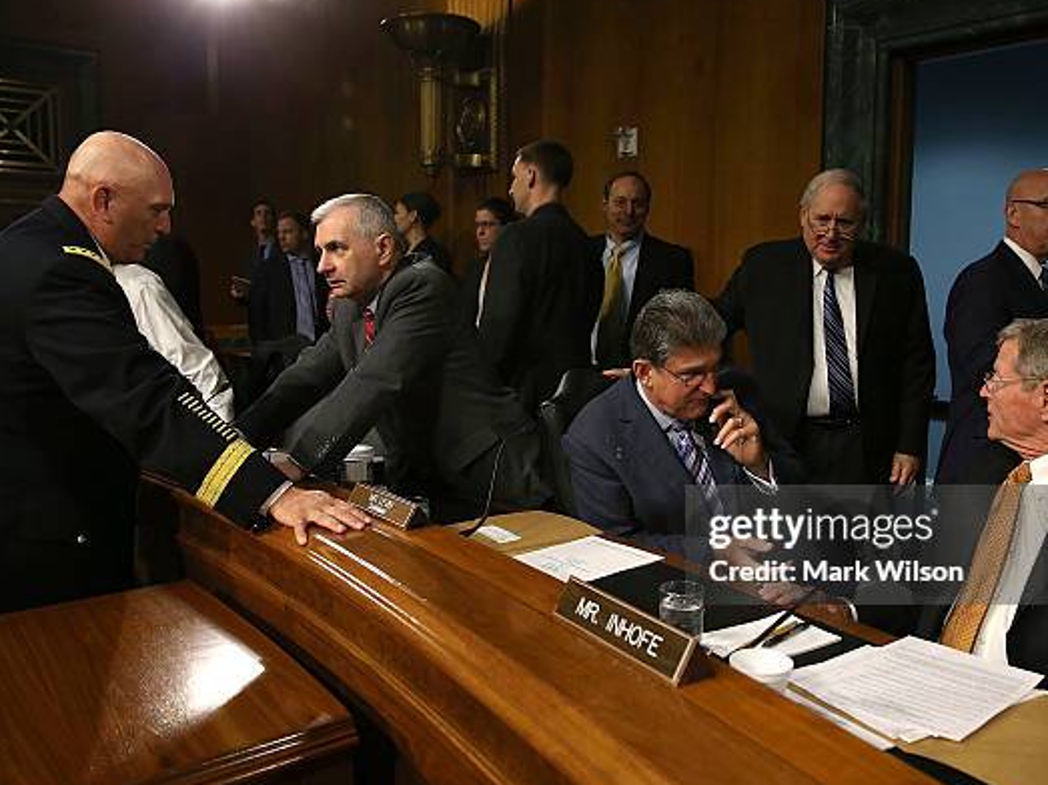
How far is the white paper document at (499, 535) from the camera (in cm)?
181.2
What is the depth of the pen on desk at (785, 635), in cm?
141.1
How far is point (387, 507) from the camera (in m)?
1.672
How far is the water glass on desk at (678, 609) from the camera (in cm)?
132.2
